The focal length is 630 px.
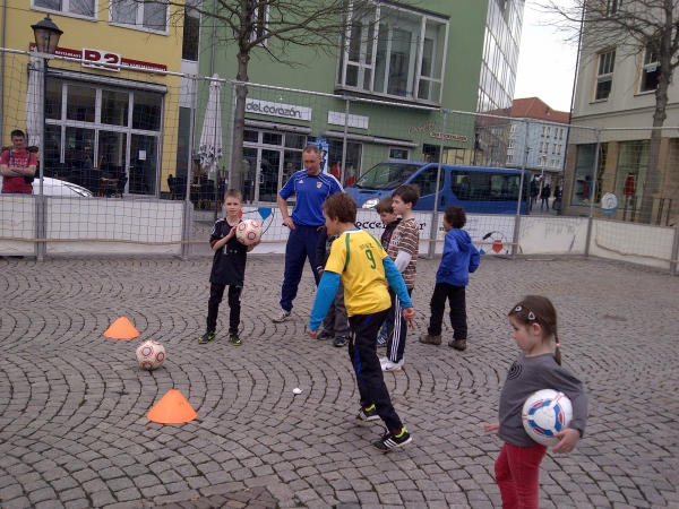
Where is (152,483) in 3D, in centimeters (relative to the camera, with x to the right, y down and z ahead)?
(-105, 128, 353)

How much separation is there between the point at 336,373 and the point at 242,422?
4.43 feet

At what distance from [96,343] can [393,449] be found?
3.28 meters

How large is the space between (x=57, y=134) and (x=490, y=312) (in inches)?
306

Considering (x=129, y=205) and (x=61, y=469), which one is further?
(x=129, y=205)

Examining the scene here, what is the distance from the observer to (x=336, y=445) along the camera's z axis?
13.8 feet

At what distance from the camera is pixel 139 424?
14.0ft

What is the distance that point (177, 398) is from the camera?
4.46 m

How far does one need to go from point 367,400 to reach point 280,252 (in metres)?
7.60

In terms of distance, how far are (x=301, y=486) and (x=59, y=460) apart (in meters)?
1.43

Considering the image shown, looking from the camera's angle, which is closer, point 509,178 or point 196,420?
point 196,420

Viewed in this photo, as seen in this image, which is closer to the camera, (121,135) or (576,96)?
(121,135)

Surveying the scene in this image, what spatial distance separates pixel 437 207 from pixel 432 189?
44cm

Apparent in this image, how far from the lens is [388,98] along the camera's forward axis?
88.7ft

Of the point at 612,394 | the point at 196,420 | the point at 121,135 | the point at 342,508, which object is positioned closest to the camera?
the point at 342,508

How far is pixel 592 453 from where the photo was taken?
4.32 metres

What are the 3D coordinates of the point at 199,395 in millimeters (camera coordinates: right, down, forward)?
(-1090, 1099, 4918)

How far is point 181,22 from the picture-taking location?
2162cm

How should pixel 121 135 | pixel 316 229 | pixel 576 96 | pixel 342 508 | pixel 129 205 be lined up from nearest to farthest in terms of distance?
pixel 342 508, pixel 316 229, pixel 129 205, pixel 121 135, pixel 576 96

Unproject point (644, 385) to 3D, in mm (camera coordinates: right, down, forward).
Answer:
(2866, 1228, 5926)

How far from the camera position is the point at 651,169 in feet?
50.4

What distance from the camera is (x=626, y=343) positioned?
744 centimetres

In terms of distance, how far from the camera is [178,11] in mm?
16766
